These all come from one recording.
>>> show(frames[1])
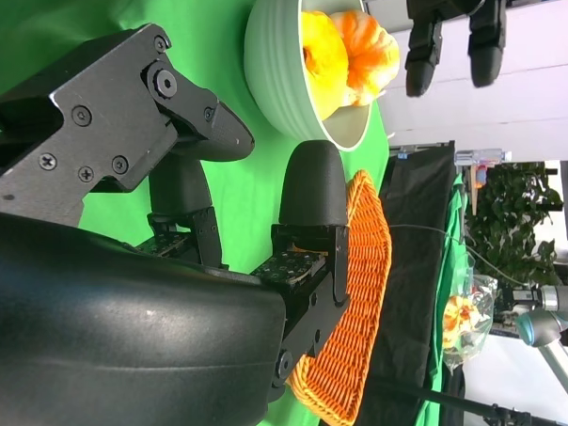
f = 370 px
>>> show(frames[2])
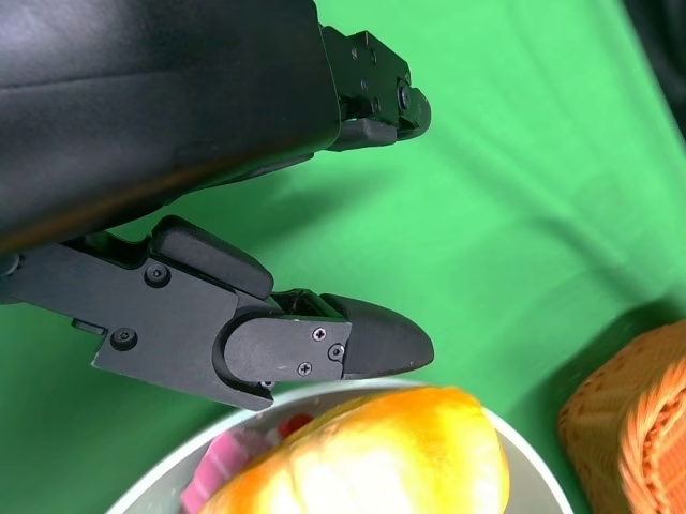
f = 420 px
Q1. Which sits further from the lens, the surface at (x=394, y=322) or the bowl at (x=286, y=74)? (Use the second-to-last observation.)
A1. surface at (x=394, y=322)

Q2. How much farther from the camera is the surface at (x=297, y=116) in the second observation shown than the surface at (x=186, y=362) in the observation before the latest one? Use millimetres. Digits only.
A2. 29

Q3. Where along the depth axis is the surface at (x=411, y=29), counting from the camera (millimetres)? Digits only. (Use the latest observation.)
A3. 273

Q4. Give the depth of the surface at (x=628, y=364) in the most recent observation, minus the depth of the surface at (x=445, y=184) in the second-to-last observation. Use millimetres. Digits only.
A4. -908

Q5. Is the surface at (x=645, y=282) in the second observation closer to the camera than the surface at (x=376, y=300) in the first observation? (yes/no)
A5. yes

